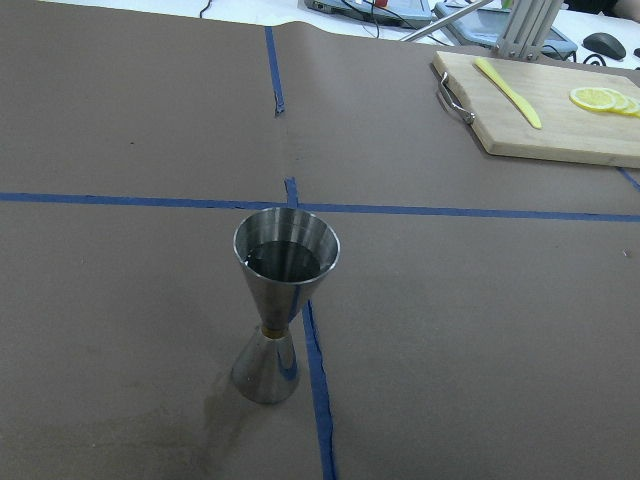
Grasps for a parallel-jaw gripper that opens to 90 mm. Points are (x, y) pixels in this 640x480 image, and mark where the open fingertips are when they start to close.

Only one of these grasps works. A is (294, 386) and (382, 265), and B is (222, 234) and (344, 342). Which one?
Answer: B

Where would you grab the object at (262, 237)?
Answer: [[209, 273], [351, 294]]

